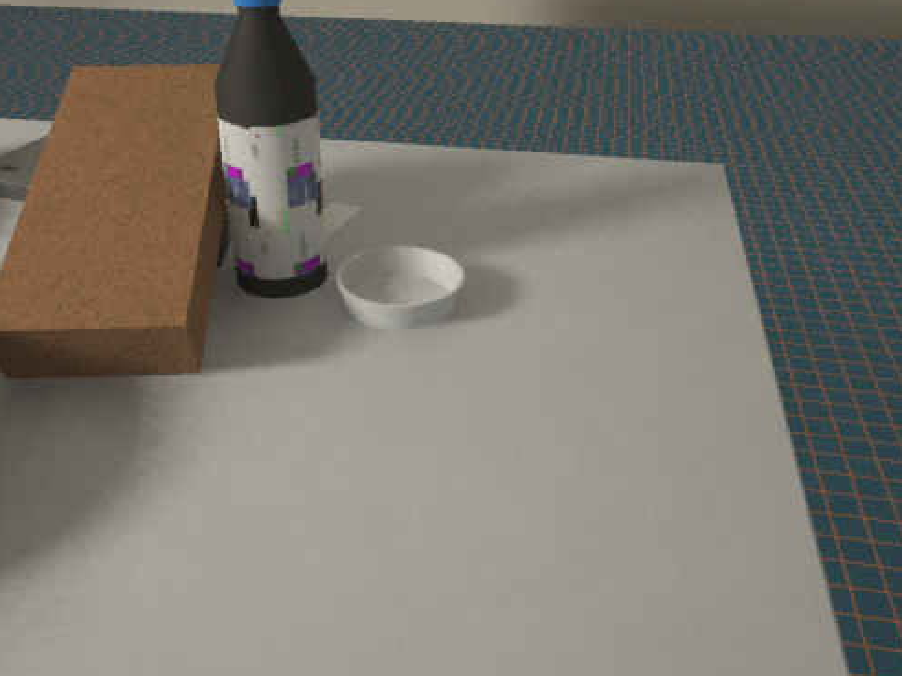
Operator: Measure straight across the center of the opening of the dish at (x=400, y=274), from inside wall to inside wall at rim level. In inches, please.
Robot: 3.2
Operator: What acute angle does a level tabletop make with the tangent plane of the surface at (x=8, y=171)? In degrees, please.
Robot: 0
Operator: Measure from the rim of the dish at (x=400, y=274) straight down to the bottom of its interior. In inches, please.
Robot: 0.7
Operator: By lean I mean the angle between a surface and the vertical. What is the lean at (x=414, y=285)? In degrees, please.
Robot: 89
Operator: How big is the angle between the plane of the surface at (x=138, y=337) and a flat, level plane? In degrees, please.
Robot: 70
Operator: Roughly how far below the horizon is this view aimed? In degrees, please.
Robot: 32
